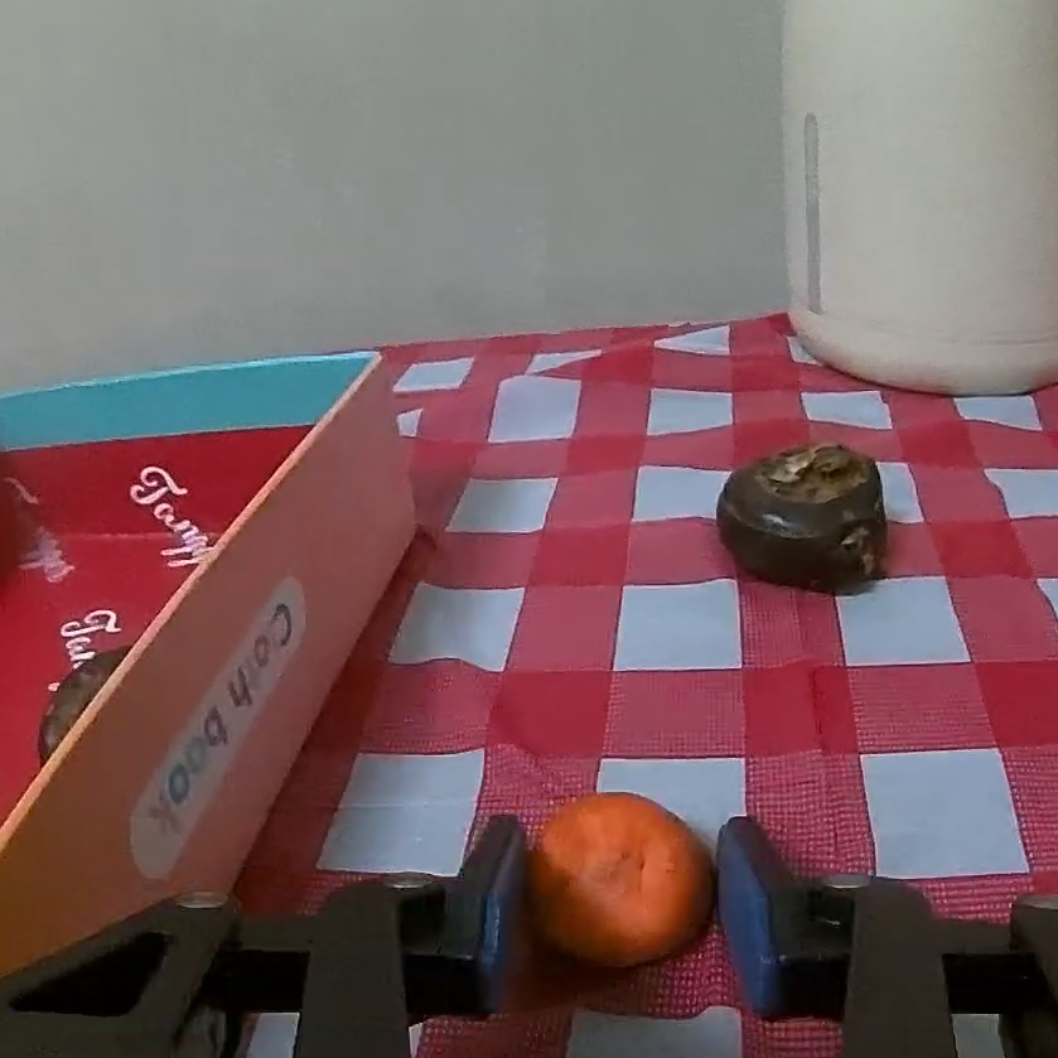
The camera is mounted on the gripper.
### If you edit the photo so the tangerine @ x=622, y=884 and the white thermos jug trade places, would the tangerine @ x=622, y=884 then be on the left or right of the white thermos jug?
Right.

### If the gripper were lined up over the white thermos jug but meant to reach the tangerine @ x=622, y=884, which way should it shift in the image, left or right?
Left.

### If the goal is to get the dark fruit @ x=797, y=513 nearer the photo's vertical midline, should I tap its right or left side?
Right.

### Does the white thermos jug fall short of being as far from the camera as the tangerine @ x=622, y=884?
No.

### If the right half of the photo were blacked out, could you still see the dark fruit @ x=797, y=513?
No.

